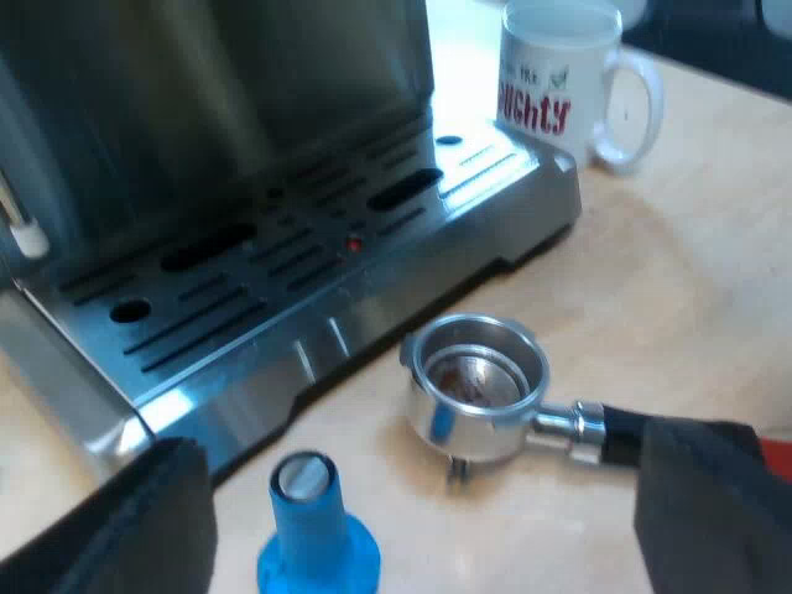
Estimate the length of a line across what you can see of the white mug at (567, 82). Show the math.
Physical size ≈ 10.8 cm
Opposite edges: (500, 79), (662, 88)
Apparent size = sqrt((662 - 500)^2 + (88 - 79)^2) = 162 px
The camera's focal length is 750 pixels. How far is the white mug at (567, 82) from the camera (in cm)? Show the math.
Depth = focal length * physical size / apparent size = 750 * 10.8 / 162 = 50.0 cm
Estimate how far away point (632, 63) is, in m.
0.491
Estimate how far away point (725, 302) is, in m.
0.442
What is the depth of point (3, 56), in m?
0.322
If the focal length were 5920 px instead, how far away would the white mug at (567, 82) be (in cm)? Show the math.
Depth = focal length * physical size / apparent size = 5920 * 10.8 / 162 = 394.7 cm
